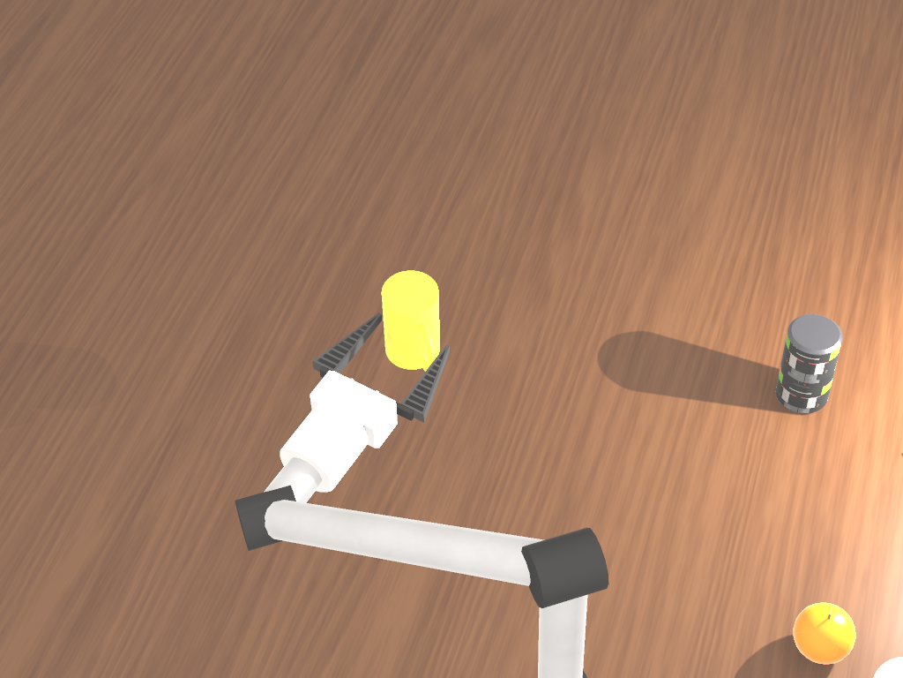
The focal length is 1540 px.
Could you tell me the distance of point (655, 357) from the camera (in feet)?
6.625

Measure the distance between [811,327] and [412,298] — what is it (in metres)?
0.493

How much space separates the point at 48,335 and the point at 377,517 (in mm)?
731

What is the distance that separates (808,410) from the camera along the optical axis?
6.370ft

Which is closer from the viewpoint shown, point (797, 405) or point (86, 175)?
point (797, 405)

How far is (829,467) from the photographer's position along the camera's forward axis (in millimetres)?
1895

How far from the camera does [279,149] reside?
2311 mm

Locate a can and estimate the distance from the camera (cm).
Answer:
(809, 363), 187.4 cm

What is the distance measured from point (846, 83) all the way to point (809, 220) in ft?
1.029

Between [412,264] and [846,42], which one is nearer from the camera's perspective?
[412,264]

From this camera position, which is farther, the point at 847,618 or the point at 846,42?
the point at 846,42

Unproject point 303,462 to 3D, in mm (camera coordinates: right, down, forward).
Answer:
(-163, 136, 1701)

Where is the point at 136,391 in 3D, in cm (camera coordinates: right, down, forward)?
(-41.0, 6.8, 200.8)

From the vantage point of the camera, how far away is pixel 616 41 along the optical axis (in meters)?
2.457

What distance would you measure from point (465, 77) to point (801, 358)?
798mm

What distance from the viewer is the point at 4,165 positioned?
230.6 cm

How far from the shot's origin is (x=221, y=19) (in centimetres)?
252.6

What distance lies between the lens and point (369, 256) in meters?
2.158
